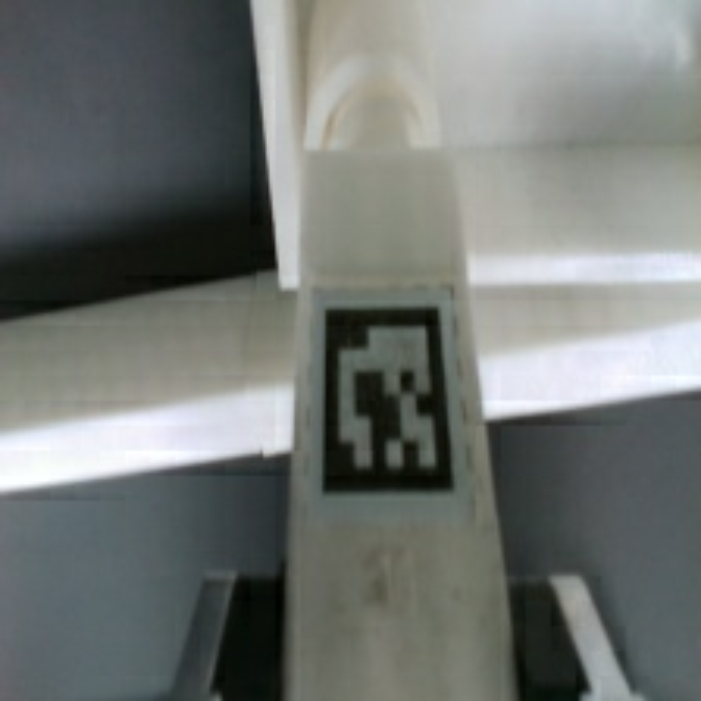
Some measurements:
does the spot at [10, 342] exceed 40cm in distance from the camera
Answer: No
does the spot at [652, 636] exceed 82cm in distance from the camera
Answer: No
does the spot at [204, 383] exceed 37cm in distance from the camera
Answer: No
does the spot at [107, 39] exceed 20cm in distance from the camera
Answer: No
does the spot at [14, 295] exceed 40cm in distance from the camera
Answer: No
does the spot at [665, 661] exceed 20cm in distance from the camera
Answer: Yes
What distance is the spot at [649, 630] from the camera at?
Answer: Approx. 32.7cm
